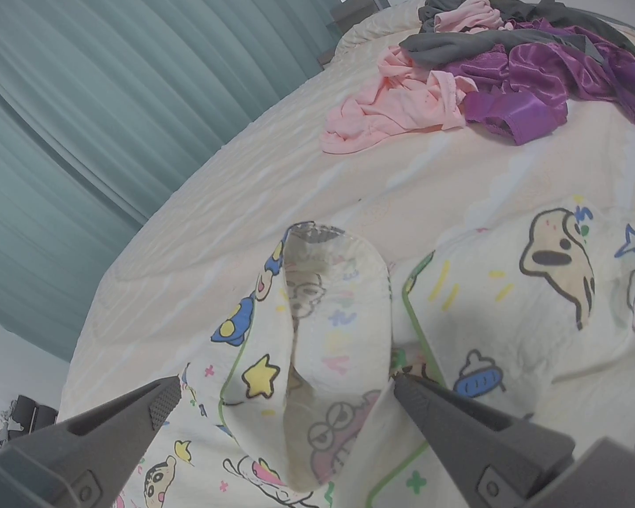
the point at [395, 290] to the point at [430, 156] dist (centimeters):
14.9
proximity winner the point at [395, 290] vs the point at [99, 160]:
point at [395, 290]
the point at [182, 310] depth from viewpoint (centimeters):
23.2
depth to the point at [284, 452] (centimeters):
7.7
